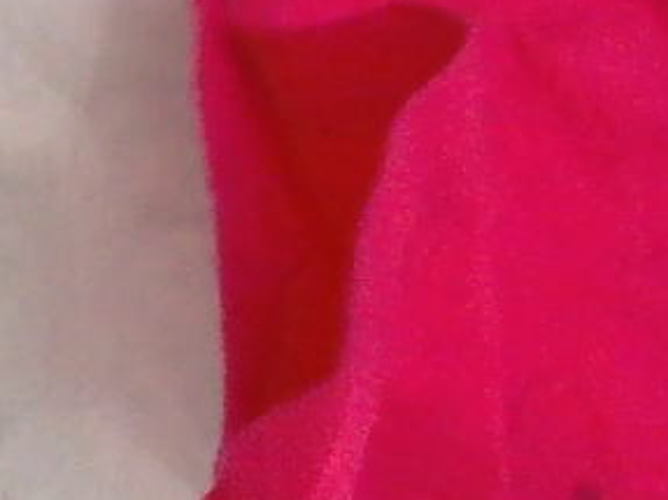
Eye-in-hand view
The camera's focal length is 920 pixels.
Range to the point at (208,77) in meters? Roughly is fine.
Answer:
0.23
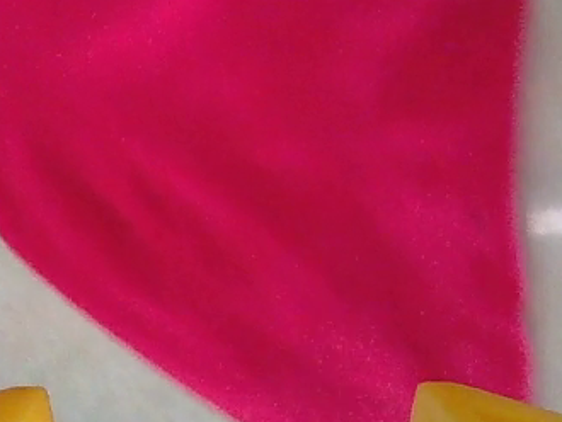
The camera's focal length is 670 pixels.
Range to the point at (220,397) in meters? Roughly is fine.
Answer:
0.23
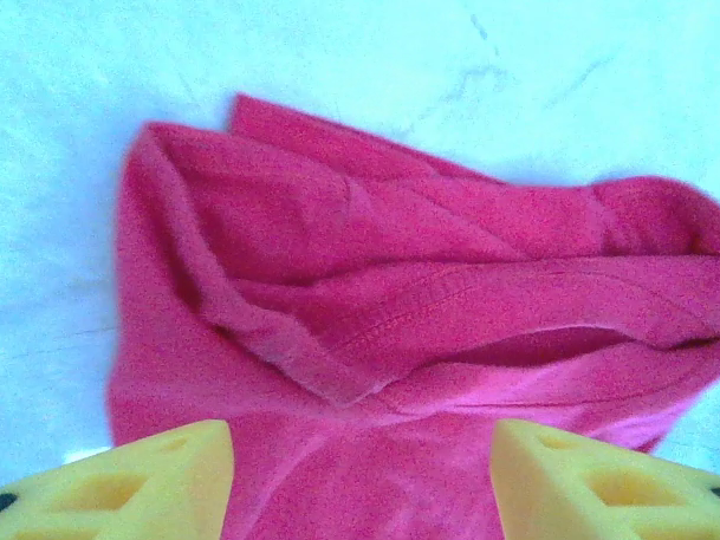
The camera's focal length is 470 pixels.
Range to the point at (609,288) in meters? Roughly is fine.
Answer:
0.18
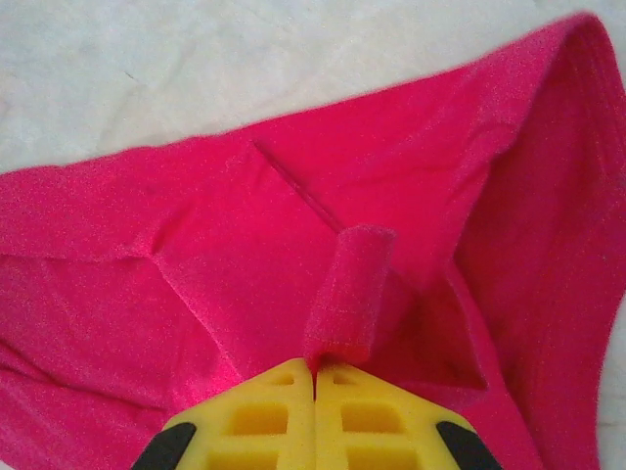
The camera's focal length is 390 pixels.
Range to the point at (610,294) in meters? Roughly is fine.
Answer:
0.14
